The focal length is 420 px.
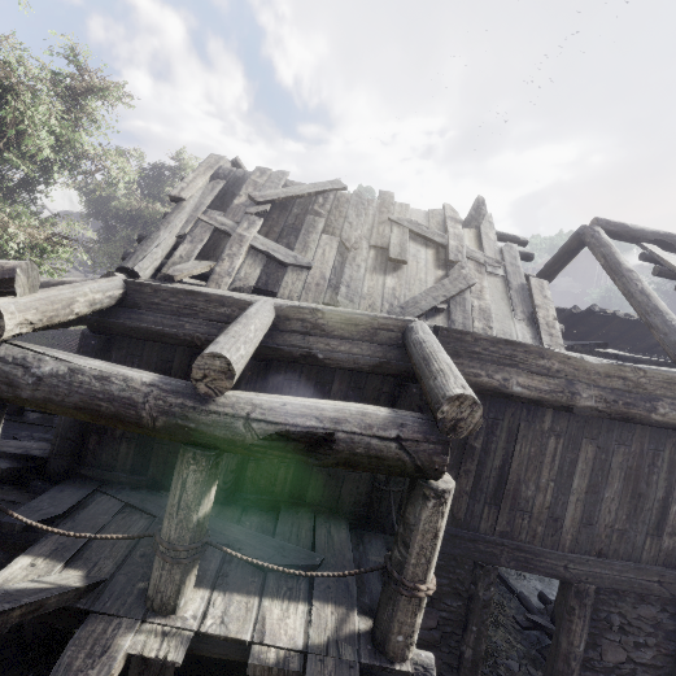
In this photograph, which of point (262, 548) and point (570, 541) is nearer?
point (262, 548)

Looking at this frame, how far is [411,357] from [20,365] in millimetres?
4090

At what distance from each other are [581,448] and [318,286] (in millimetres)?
4780

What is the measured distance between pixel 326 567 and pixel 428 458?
7.43 ft

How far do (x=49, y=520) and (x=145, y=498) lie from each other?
117 centimetres

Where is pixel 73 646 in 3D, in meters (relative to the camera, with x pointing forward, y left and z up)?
(3.42, 2.30, -2.68)

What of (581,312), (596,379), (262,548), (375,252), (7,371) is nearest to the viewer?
(7,371)

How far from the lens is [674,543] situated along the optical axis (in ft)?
20.5

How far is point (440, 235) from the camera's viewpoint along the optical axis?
9024 millimetres

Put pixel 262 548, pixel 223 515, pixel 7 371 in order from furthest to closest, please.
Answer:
pixel 223 515 → pixel 262 548 → pixel 7 371

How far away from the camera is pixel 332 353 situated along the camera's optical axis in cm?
589

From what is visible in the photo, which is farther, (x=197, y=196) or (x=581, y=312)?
(x=581, y=312)

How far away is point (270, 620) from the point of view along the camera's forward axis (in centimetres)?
408

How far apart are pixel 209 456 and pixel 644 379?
605 cm

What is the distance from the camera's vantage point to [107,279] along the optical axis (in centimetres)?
564

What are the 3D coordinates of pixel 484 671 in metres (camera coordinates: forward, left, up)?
(8.27, -2.93, -6.68)

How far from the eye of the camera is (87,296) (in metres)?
5.03

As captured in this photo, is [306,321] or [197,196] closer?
[306,321]

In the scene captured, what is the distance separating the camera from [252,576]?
4.62 metres

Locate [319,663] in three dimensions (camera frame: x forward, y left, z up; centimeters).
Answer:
(374, 17, -301)

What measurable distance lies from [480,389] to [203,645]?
15.0 feet

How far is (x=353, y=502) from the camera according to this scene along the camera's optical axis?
6.13 metres

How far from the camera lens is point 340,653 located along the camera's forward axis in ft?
12.7
